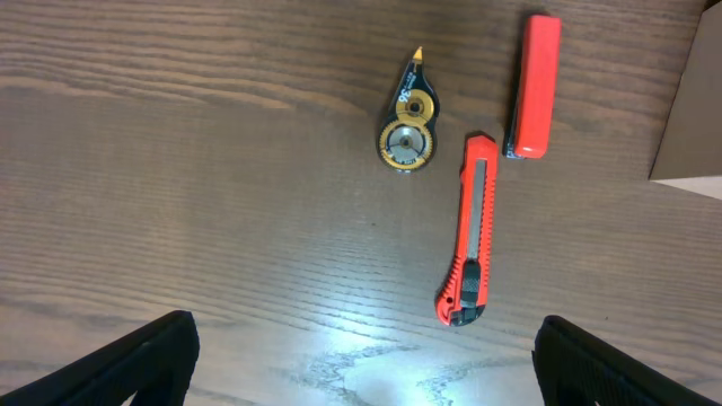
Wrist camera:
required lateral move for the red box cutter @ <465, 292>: right
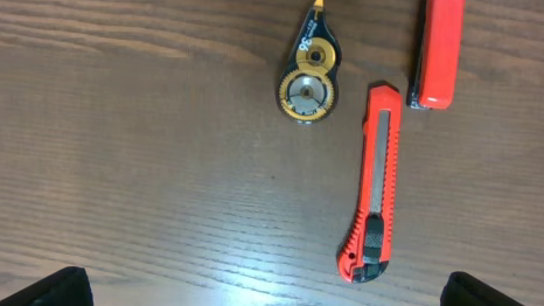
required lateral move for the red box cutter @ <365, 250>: right
